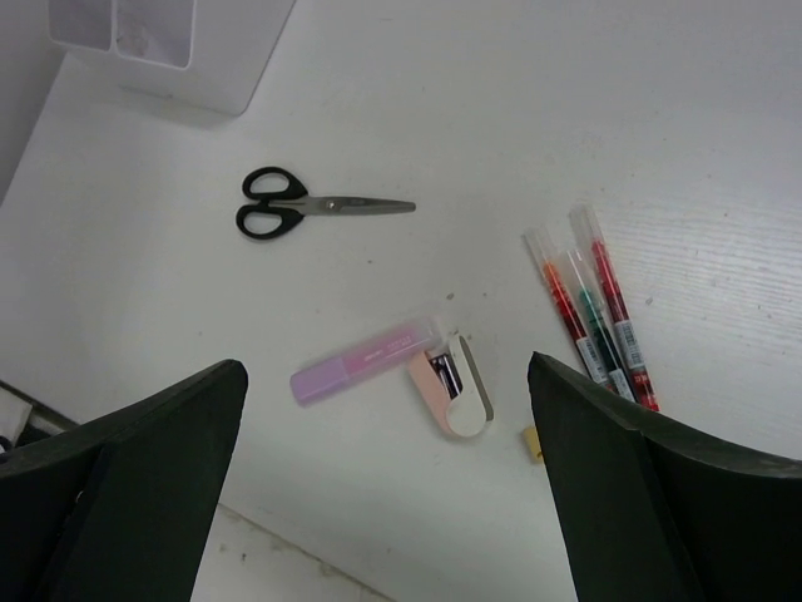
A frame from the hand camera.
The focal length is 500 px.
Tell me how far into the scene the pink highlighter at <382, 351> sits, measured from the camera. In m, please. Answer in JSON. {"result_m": 0.354}
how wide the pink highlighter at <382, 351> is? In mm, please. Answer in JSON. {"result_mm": 26}
